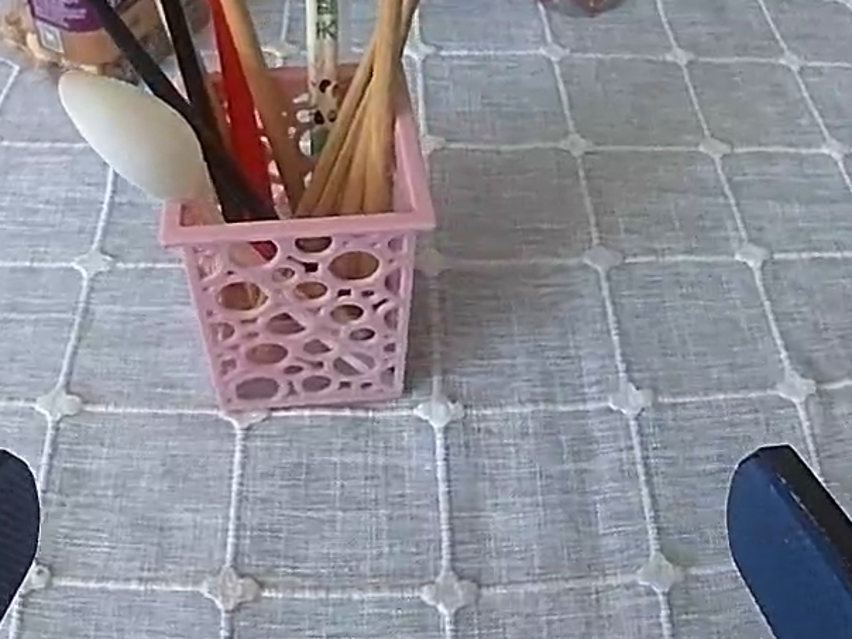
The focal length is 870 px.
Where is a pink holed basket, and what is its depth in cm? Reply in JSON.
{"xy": [299, 306], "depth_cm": 26.9}
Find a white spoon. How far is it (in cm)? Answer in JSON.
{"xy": [150, 147], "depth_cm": 23.4}
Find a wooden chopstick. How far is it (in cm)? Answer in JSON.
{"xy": [275, 122], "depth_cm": 28.6}
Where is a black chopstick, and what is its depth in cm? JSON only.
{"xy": [237, 192], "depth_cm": 28.2}
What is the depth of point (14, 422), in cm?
30.0
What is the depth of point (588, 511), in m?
0.285
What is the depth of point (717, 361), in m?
0.329
